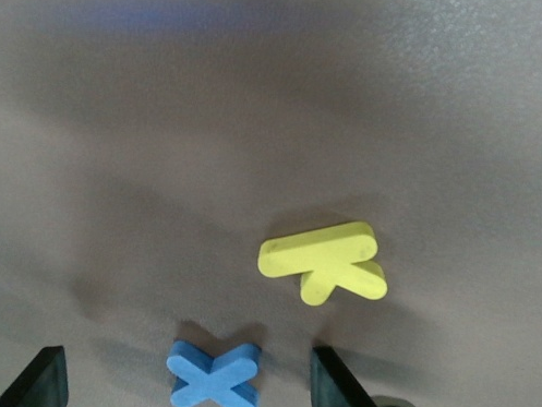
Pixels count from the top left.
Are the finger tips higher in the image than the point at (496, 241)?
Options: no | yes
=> no
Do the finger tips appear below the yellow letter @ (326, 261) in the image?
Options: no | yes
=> yes
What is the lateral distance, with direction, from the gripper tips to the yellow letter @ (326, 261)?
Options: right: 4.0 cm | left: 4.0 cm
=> right: 4.0 cm
